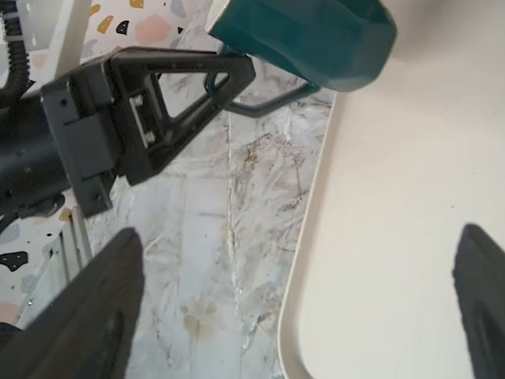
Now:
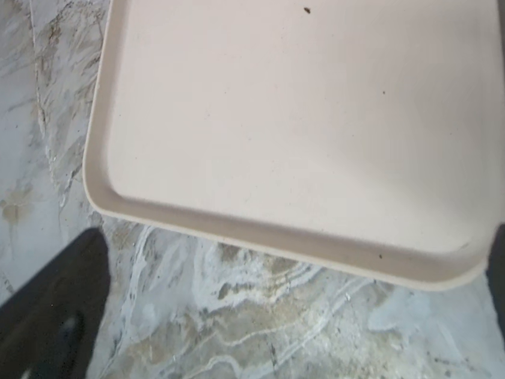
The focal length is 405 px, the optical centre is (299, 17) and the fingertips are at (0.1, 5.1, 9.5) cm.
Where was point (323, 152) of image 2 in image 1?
out of view
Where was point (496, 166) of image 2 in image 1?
out of view
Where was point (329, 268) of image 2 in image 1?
out of view
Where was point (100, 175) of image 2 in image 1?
[294, 349]
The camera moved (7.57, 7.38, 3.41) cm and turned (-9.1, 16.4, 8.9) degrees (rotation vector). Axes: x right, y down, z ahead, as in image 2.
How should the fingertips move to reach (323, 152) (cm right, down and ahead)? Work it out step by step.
Match in image 1: out of view, so can't triangulate
Depth by eye ≈ 19.7 cm
Right of the camera ≈ 1.2 cm
Down from the camera ≈ 6.1 cm
From the fingertips = (right, down, depth) - fingertips = (1.2, 6.1, 19.7) - (0.1, 5.1, 9.5) = (1.1, 1.0, 10.2) cm
Is that point where the fingertips would close? no
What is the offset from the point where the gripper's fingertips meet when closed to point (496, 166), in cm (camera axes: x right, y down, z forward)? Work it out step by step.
Match in image 1: out of view, so can't triangulate
Depth by eye ≈ 15.6 cm
Right of the camera ≈ 7.6 cm
Down from the camera ≈ 5.4 cm
From the fingertips = (right, down, depth) - fingertips = (7.6, 5.4, 15.6) - (0.1, 5.1, 9.5) = (7.5, 0.3, 6.1) cm
Is that point where the fingertips would close? no
